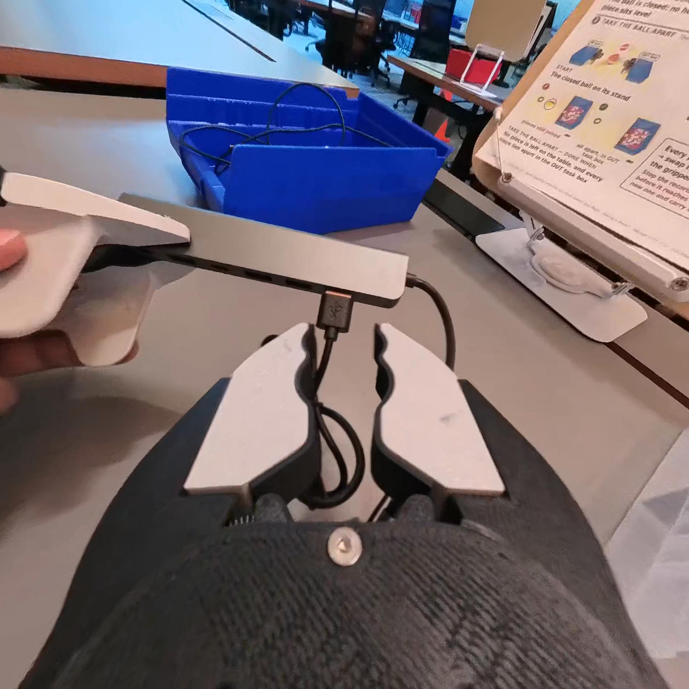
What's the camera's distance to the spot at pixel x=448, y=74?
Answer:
Estimated at 174.0 cm.
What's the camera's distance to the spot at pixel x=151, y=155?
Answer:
Estimated at 40.0 cm.
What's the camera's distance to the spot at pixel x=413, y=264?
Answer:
Estimated at 37.1 cm.
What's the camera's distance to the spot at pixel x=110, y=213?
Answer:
Estimated at 11.0 cm.
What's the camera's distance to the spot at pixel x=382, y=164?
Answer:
Estimated at 32.5 cm.
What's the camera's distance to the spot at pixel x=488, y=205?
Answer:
Estimated at 55.4 cm.
